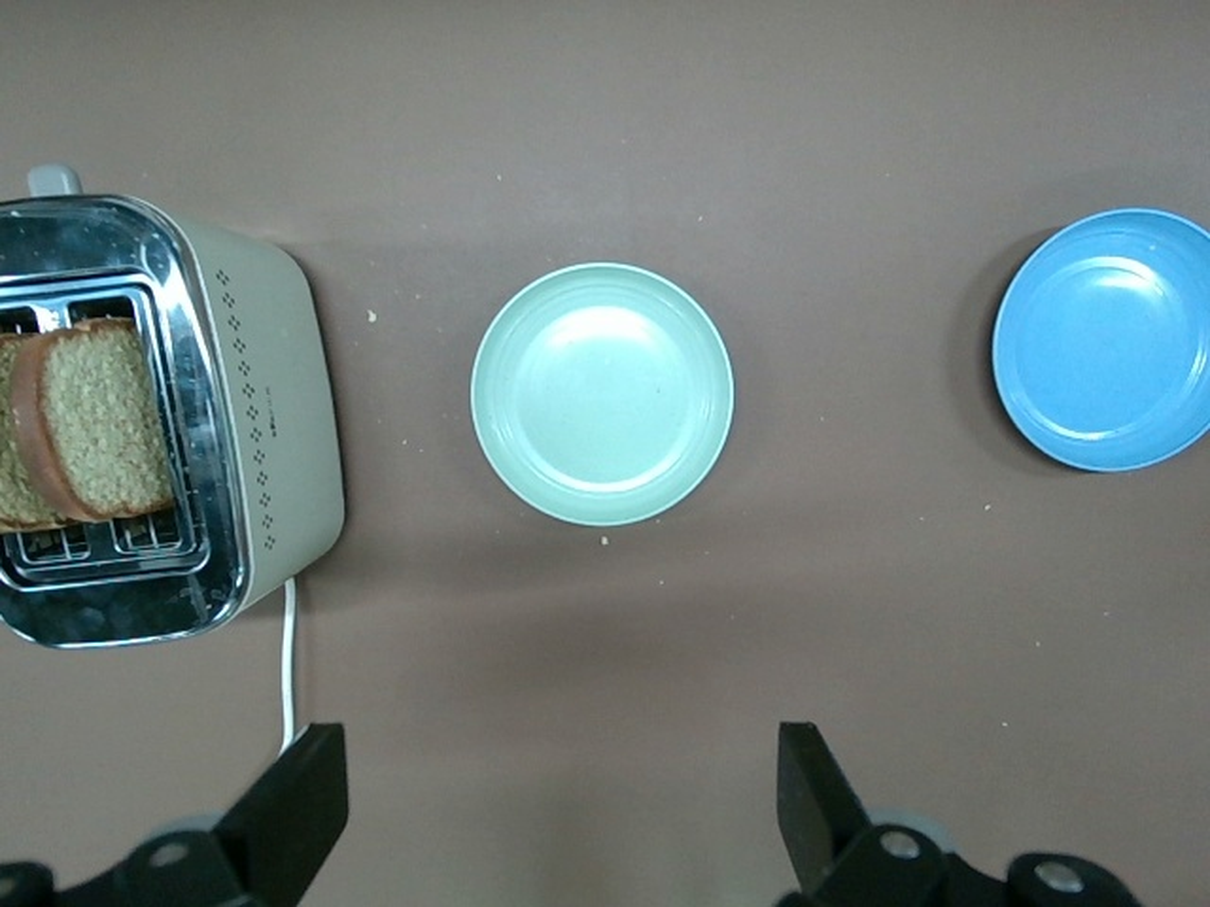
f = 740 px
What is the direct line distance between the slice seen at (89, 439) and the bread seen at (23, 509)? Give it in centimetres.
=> 6.2 cm.
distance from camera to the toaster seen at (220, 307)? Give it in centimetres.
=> 41.2 cm.
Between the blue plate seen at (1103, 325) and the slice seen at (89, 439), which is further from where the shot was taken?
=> The blue plate.
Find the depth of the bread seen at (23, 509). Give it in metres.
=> 0.392 m.
